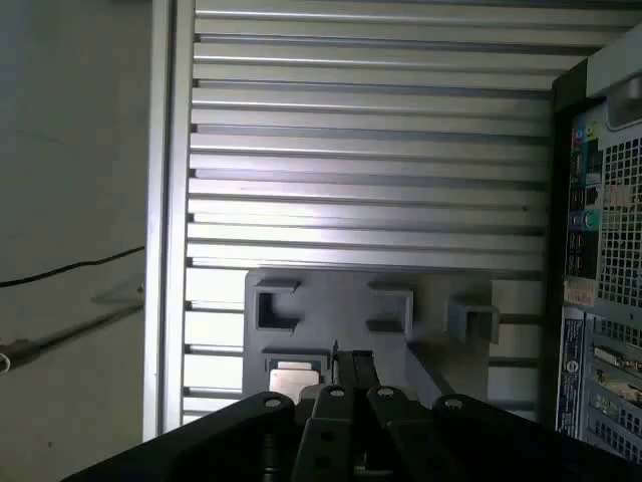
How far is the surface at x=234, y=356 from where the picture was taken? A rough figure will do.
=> Roughly 359 mm.
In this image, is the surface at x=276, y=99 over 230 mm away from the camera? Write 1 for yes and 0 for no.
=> 1
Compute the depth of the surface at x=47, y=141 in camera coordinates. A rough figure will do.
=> I'd say 1200 mm.
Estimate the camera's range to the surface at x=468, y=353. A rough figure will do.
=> Roughly 350 mm from the viewpoint.
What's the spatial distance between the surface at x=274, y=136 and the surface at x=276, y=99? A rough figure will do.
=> It's about 32 mm.
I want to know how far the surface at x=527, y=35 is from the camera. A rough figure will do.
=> I'd say 344 mm.
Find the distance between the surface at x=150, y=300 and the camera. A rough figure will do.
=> The depth is 357 mm.
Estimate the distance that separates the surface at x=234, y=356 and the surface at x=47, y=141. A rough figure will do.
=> Looks like 1209 mm.
